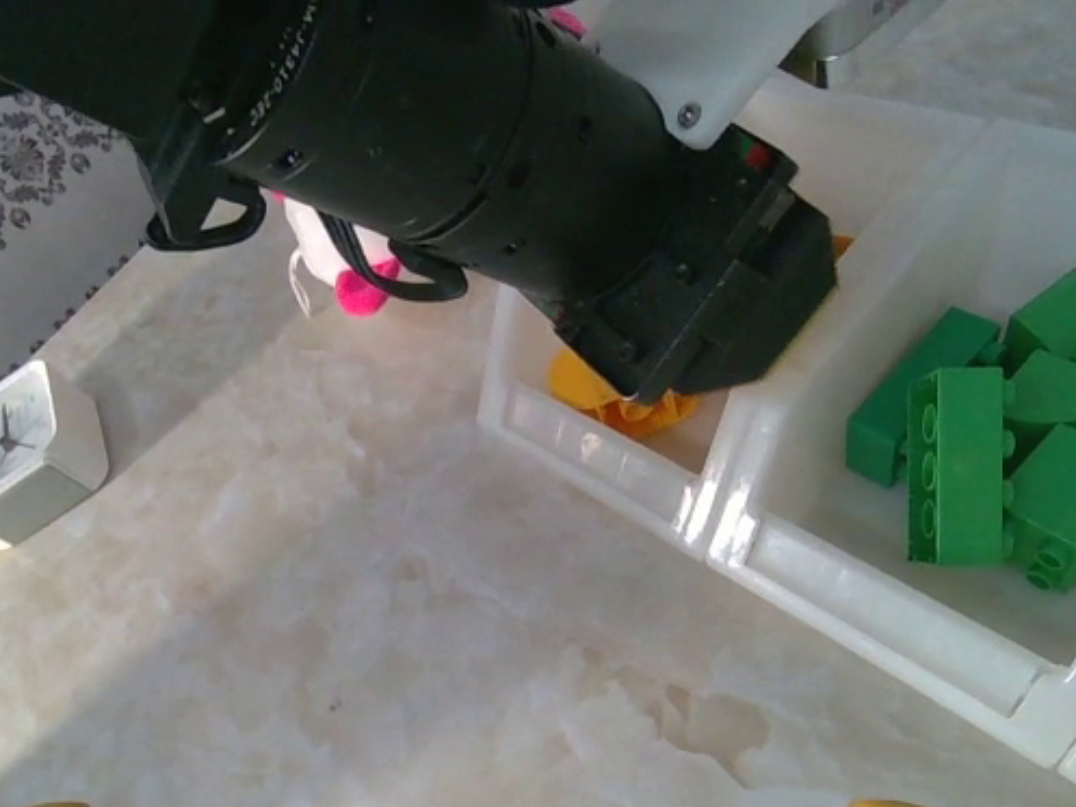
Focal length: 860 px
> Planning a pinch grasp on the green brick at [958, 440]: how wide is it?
3.3cm
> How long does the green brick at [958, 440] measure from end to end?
6.3cm
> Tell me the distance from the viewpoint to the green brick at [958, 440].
26.9cm
